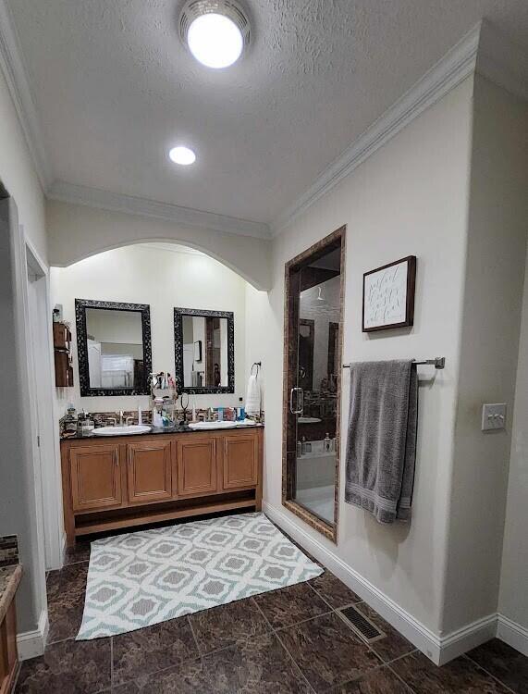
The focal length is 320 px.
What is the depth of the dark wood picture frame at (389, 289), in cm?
160.7
